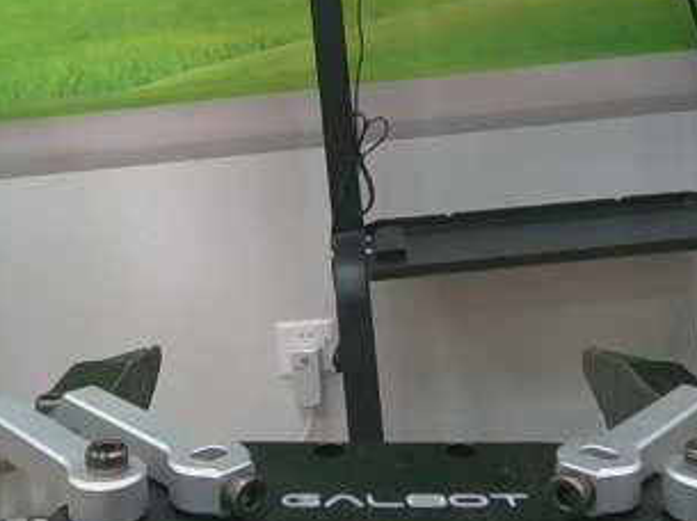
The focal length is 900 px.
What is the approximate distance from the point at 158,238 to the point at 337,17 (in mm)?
450

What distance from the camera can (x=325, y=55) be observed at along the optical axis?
3.692 ft

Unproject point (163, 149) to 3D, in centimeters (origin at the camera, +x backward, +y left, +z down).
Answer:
(-131.0, 27.4, -16.5)

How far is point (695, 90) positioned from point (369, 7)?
1.567 ft

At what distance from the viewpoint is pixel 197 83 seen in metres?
1.28

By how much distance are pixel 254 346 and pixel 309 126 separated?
34.5cm

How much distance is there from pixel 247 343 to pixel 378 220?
28.4 centimetres

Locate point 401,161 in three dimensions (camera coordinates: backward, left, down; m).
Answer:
(-1.301, -0.076, -0.147)

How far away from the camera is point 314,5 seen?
111.4 centimetres

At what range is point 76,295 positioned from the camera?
137.4 centimetres

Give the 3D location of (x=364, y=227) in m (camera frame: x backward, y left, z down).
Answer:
(-1.180, -0.021, -0.045)

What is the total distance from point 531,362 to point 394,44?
1.686 feet

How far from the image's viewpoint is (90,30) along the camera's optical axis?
4.168 ft

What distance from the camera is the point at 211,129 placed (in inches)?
51.16

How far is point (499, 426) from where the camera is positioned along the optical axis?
139.2 cm

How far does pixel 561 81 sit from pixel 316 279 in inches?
18.05

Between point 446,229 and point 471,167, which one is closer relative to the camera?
point 446,229

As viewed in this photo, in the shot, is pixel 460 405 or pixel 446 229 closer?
pixel 446 229

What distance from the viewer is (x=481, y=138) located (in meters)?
1.29

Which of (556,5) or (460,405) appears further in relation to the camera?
(460,405)

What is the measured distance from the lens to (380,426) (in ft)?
3.58
